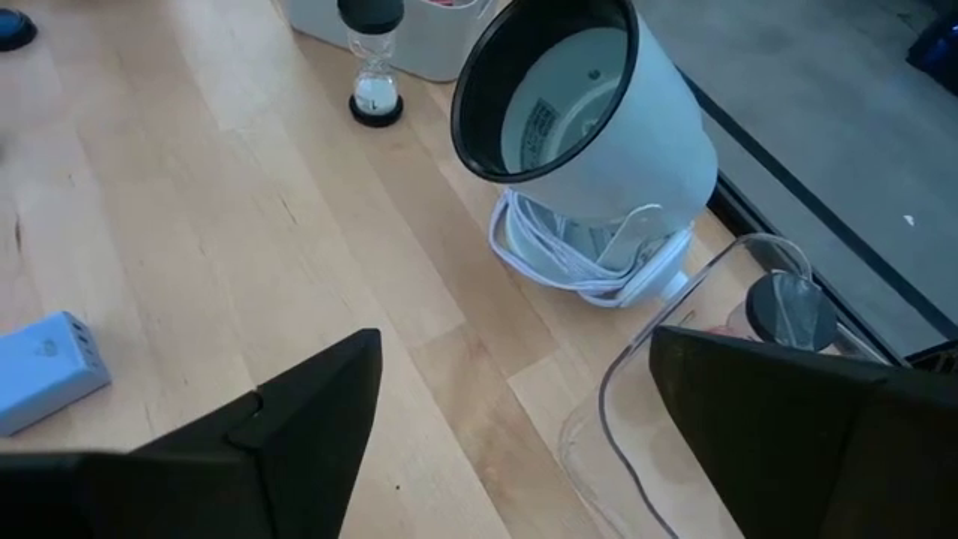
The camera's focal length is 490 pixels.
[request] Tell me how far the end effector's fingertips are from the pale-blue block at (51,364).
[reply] Measured at the fingertips, my distance to the pale-blue block at (51,364) is 29.3 centimetres.
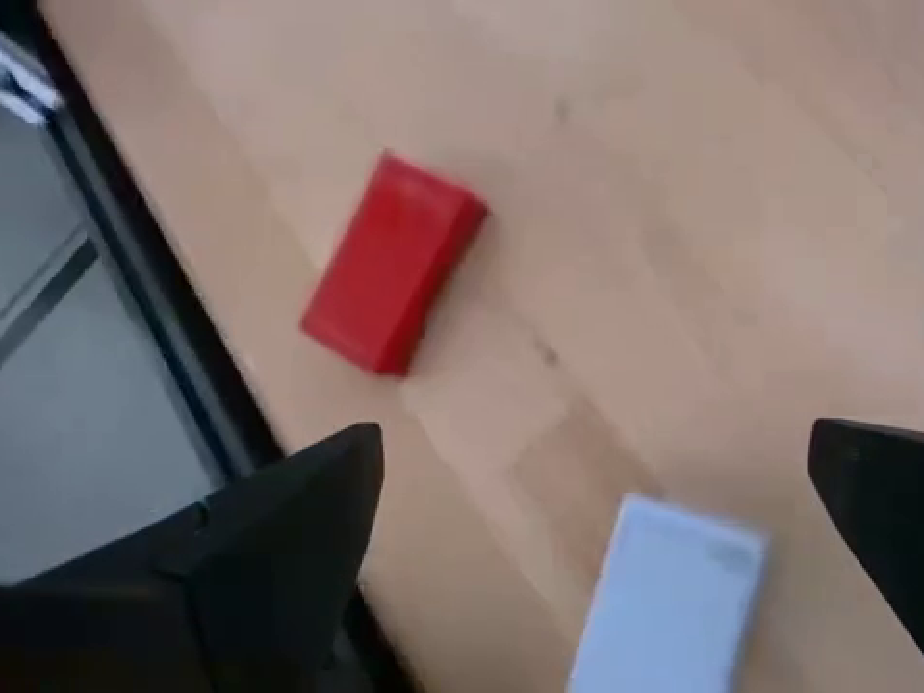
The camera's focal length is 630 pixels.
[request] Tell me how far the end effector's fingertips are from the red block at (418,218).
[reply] Measured at the fingertips, my distance to the red block at (418,218) is 10.8 centimetres.
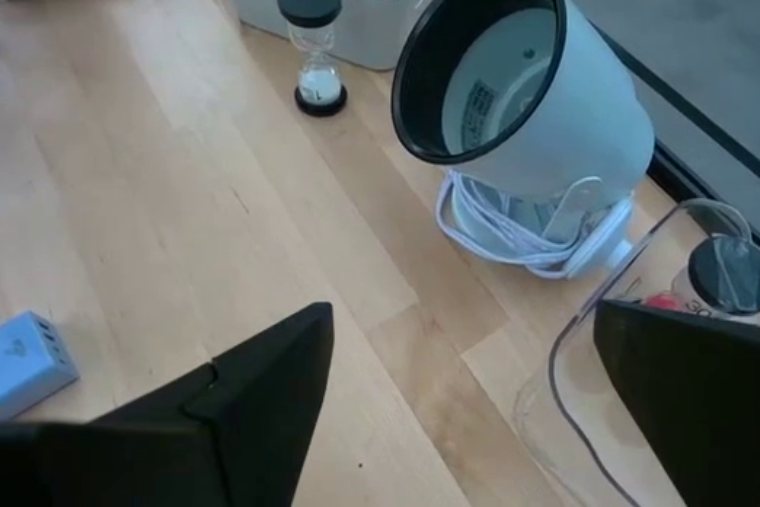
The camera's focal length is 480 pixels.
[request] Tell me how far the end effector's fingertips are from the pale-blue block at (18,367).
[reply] Measured at the fingertips, my distance to the pale-blue block at (18,367) is 29.4 centimetres.
